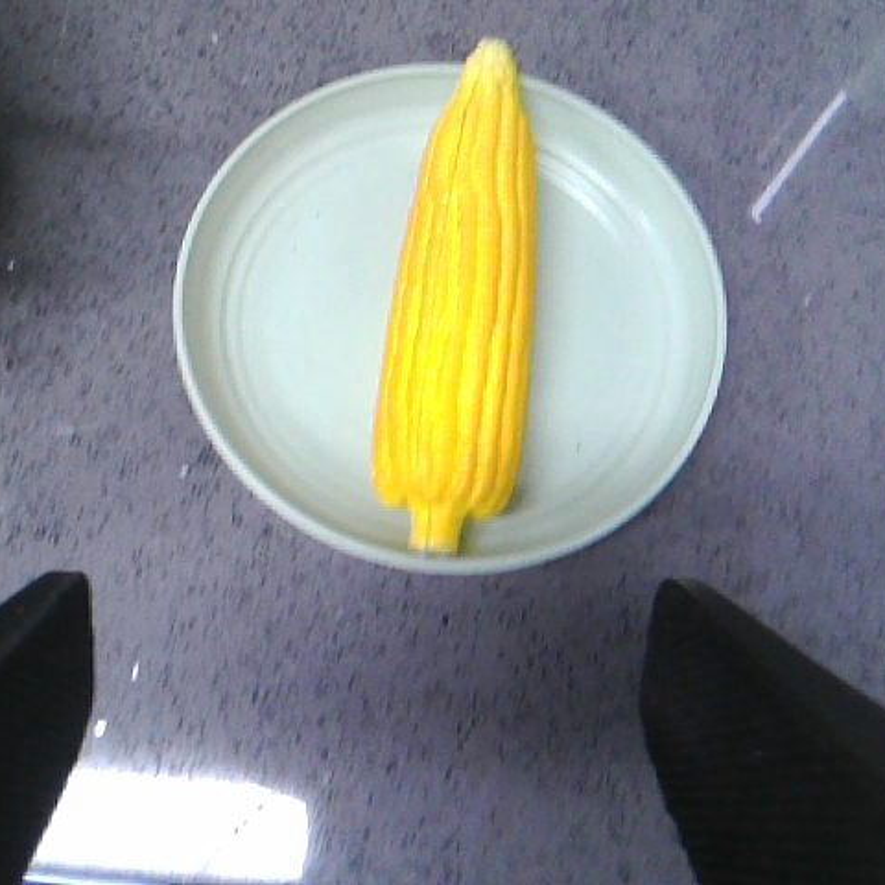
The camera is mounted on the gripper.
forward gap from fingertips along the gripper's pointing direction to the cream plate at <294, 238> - 0.251 meters.
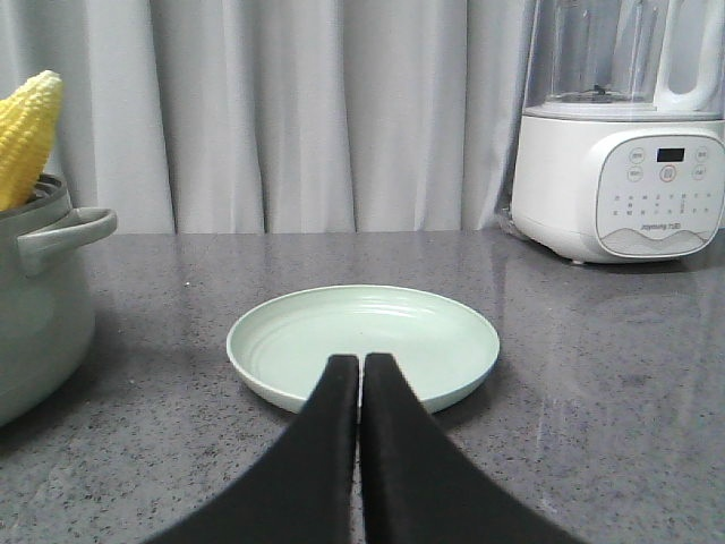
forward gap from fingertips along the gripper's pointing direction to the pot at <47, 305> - 0.204 meters.
